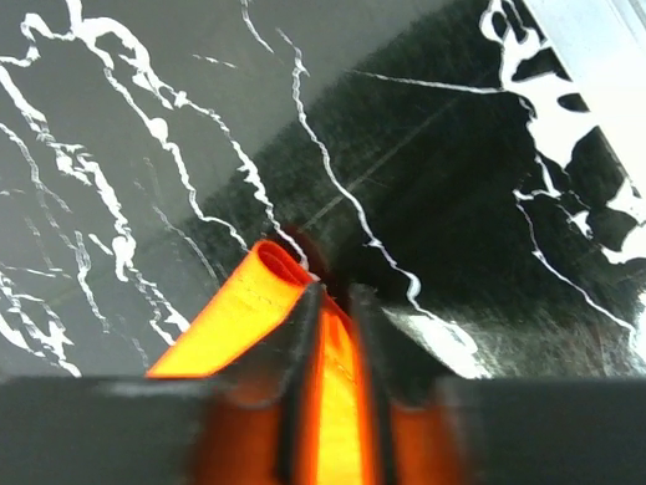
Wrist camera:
- I'd like the distance from the camera to point (558,195).
- 11.6cm.
- Range to point (444,64)?
- 11.6cm.
- Report the depth value at point (427,259).
- 13.8cm.
- Check whether the distance from the camera to point (81,134) is below 9.9cm. True or false?
- False.
- is point (118,138) further away than 8cm from cam
True or false?
- True.
- Say the depth of point (555,198).
- 11.6cm.
